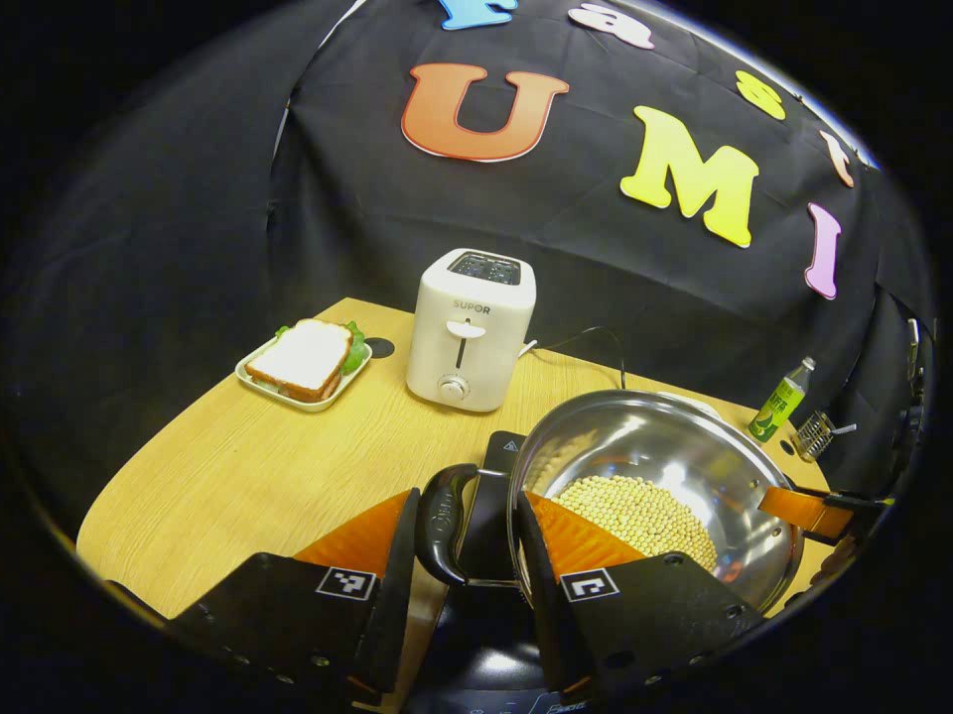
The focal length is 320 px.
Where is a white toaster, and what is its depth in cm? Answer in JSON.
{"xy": [474, 308], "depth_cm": 29.0}
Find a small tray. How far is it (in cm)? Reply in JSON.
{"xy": [253, 383], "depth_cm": 28.7}
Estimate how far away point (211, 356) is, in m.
0.47
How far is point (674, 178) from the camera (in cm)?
44.8
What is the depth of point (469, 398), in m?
0.35
